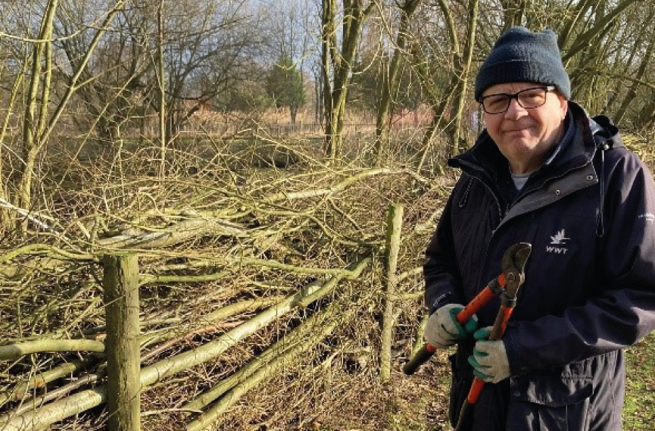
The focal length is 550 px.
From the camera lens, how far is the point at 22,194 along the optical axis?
542cm

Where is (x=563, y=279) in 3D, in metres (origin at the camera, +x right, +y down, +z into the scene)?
(0.73, 0.20, 1.70)

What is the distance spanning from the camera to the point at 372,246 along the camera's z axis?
4719 millimetres

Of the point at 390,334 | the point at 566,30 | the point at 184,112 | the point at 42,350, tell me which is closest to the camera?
the point at 42,350

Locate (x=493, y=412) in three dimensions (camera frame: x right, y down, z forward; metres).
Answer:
(0.56, 0.66, 1.86)

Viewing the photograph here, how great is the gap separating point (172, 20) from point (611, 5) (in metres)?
9.36

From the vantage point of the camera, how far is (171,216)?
3438mm

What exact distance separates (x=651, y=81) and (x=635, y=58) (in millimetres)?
990

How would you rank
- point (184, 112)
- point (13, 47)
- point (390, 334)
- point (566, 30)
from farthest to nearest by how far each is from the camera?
point (184, 112), point (566, 30), point (13, 47), point (390, 334)

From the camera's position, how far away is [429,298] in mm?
2195

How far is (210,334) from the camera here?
3.40 meters

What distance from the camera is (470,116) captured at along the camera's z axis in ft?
29.6

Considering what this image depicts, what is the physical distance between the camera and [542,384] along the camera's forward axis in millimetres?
1737

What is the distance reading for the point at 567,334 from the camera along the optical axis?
1605mm

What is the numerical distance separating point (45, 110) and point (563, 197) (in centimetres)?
668

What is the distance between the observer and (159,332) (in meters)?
2.95

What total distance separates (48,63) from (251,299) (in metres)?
4.88

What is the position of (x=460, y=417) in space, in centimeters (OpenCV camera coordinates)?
(48, 73, 199)

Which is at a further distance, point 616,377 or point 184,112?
point 184,112

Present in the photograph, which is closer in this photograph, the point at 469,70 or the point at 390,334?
the point at 390,334

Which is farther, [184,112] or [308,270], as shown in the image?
[184,112]

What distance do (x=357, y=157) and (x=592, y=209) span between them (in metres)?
3.74

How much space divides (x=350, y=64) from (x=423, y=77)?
1345 mm
